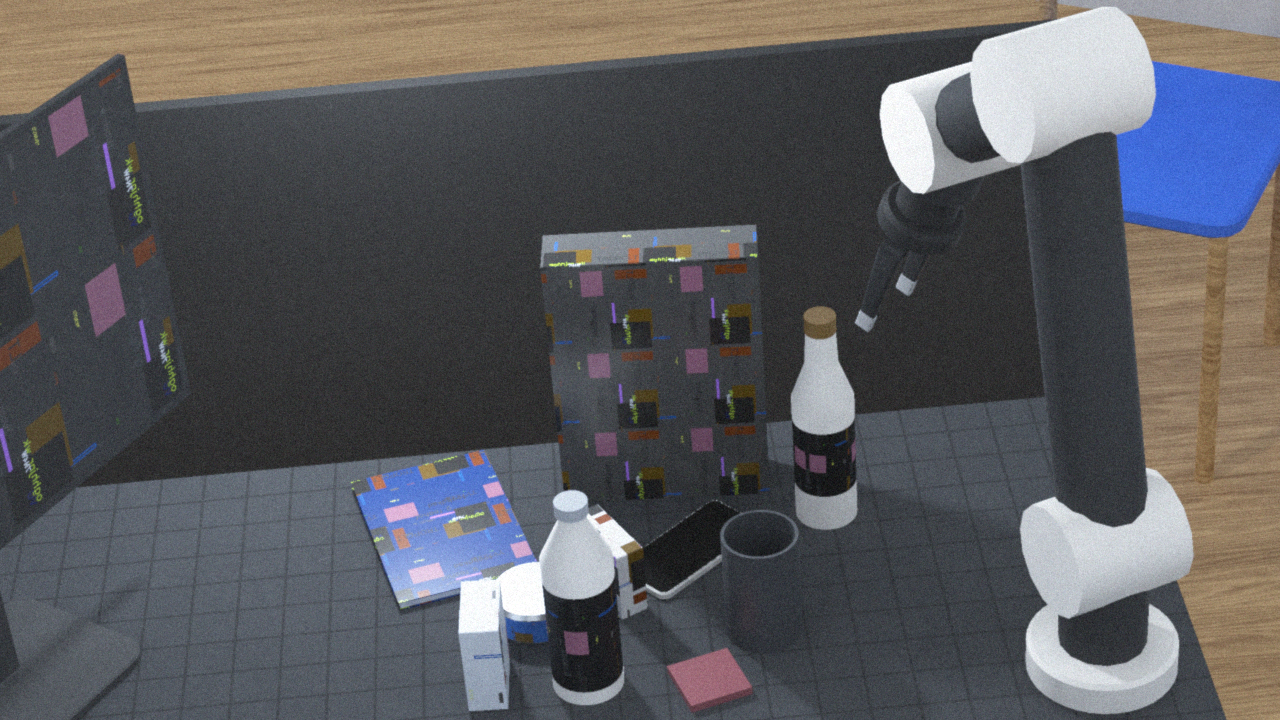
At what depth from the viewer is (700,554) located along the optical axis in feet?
8.709

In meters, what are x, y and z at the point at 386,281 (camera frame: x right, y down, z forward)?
(-0.281, -0.087, 3.067)

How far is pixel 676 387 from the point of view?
2.665 metres

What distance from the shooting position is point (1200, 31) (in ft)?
17.149

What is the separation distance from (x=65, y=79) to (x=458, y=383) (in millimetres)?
2465

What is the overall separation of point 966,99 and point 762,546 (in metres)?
0.465

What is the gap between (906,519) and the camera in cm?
269.1

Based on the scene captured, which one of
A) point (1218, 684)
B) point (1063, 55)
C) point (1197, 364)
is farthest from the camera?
point (1197, 364)

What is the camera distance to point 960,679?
249.6 cm

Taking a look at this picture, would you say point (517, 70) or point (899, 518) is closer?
point (899, 518)

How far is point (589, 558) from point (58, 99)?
0.612m

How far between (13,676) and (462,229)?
0.746m

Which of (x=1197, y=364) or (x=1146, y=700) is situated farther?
(x=1197, y=364)

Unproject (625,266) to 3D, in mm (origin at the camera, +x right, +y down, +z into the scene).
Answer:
(-14, -87, 2586)

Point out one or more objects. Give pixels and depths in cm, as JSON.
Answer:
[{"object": "bottle", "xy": [581, 606], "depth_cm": 243.5}]

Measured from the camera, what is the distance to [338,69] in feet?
17.487

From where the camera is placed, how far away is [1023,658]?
2514 mm

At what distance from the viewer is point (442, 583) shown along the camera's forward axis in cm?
264.3
